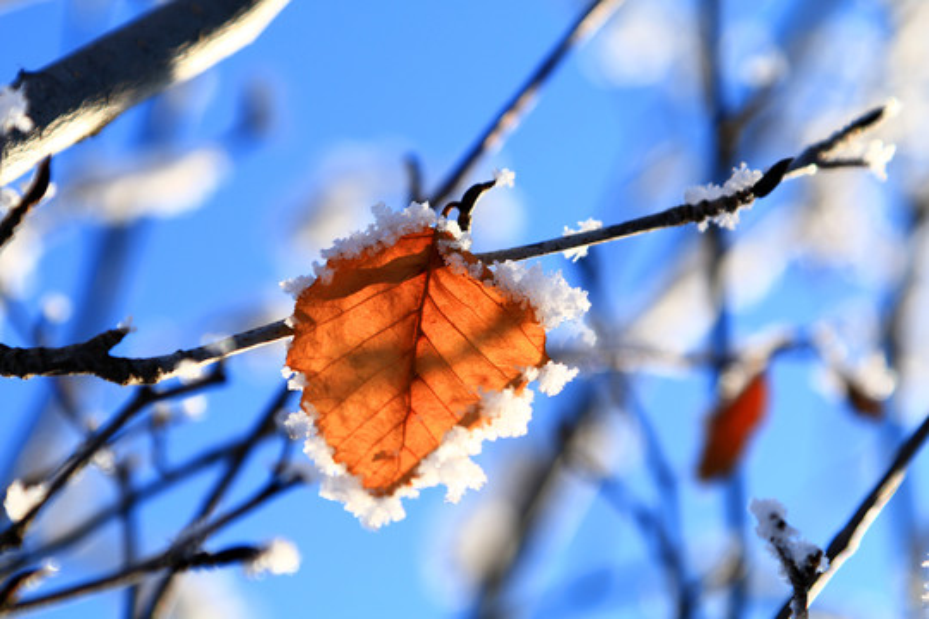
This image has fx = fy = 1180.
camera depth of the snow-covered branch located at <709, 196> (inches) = 7.0
